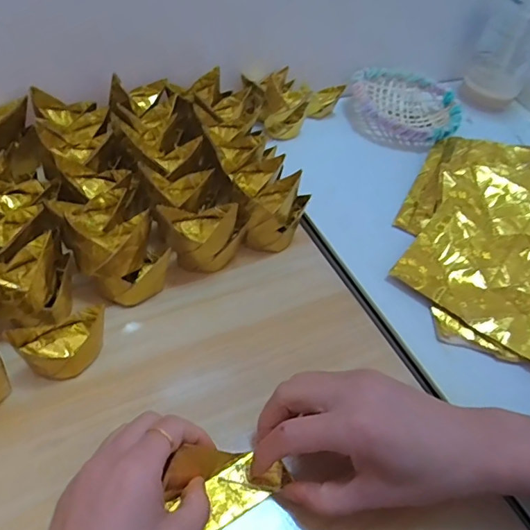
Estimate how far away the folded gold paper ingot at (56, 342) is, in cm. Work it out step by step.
Endpoints: (6, 337), (104, 308)
Physical size: about 6.8 cm
Size in pixels = sqrt((104 - 6)^2 + (337 - 308)^2) = 102 px
Focal length: about 490 px
Depth = focal length * physical size / size in pixels = 490 * 6.8 / 102 = 32.7 cm
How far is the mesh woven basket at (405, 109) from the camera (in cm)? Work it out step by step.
Endpoints: (349, 100), (460, 121)
Physical size: about 13.3 cm
Size in pixels = sqrt((460 - 349)^2 + (121 - 100)^2) = 113 px
Depth = focal length * physical size / size in pixels = 490 * 13.3 / 113 = 57.7 cm
